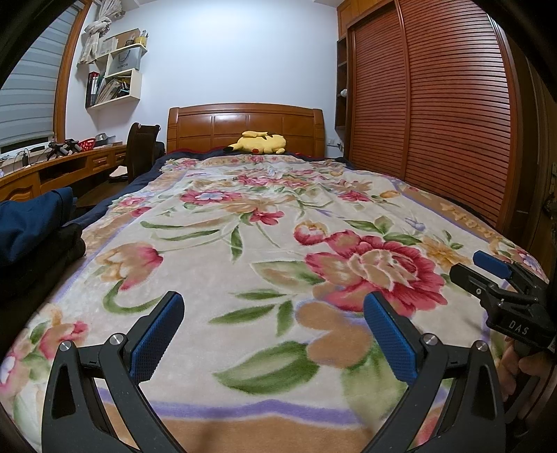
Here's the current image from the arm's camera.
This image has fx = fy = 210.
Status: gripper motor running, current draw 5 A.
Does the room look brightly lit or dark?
Brightly lit
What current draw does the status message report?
5 A
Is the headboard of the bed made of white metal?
No, the headboard is brown and looks like wood.
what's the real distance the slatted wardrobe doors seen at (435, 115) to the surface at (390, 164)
about 432 mm
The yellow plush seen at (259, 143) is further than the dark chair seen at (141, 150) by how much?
about 417 mm
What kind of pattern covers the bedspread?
Large flowers and leaves
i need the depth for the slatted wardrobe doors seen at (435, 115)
about 661 mm
